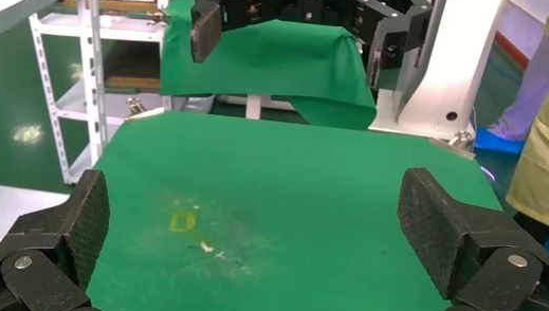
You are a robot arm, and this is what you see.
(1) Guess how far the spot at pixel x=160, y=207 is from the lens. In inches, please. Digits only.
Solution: 23.0
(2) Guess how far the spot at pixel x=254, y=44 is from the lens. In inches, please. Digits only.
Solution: 53.3
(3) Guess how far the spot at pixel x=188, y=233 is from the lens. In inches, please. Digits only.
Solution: 21.9
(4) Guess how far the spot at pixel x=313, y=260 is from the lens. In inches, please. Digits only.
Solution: 21.6
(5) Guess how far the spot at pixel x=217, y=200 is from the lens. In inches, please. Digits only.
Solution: 24.1
